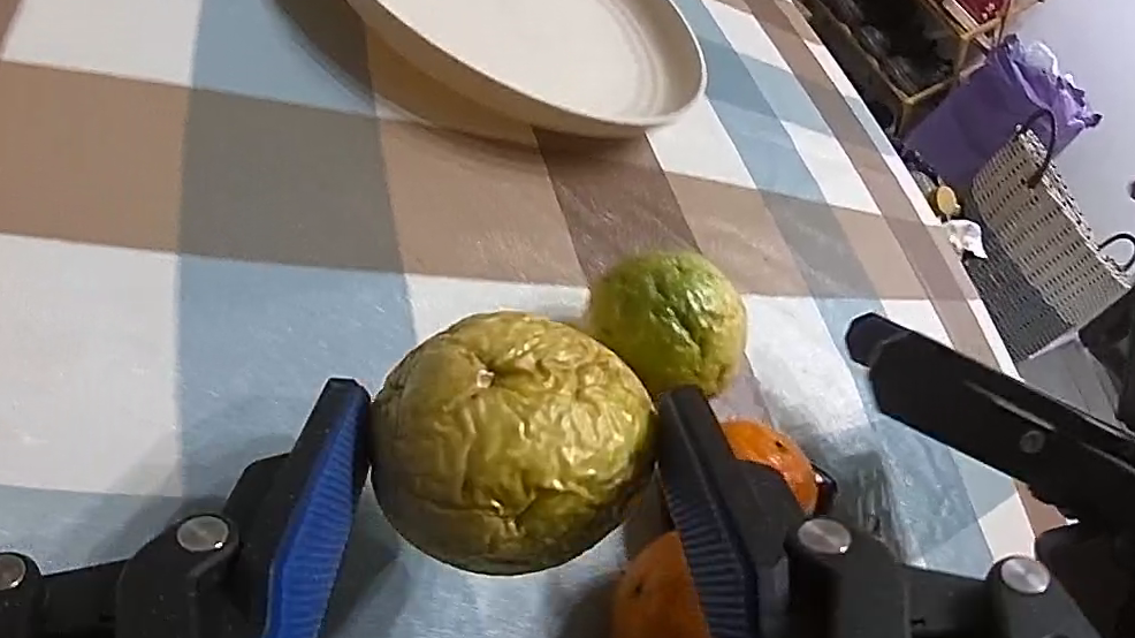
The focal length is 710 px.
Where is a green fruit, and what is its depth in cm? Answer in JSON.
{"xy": [665, 317], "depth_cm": 18.2}
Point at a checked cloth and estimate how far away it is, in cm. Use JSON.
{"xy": [50, 138], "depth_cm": 16.8}
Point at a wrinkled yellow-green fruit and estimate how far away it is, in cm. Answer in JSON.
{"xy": [510, 455], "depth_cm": 10.2}
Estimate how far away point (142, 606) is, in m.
0.063
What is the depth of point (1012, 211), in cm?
98.5
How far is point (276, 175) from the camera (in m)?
0.202
